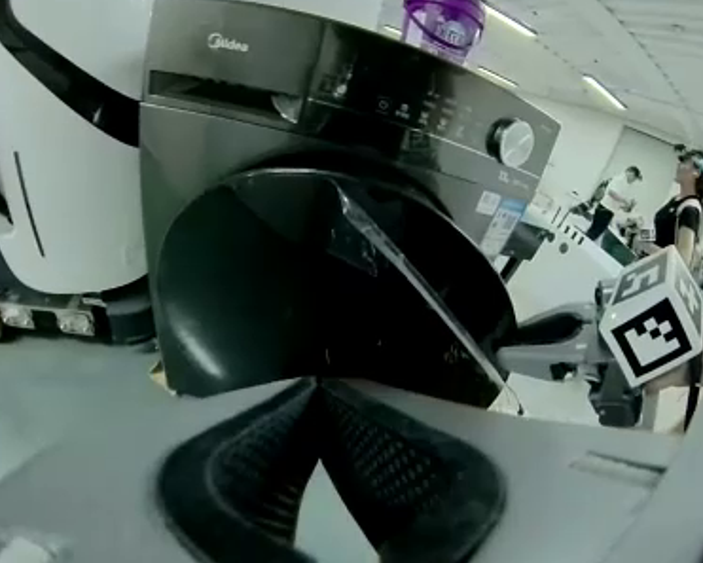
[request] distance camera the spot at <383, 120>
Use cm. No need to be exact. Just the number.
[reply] 31
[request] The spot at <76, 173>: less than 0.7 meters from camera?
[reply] yep
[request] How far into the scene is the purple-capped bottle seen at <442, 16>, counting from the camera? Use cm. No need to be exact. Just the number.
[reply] 38
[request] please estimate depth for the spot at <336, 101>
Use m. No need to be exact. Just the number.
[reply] 0.29
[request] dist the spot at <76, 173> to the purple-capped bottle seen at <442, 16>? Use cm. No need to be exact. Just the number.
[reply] 75
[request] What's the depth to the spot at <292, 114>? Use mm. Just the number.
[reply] 288
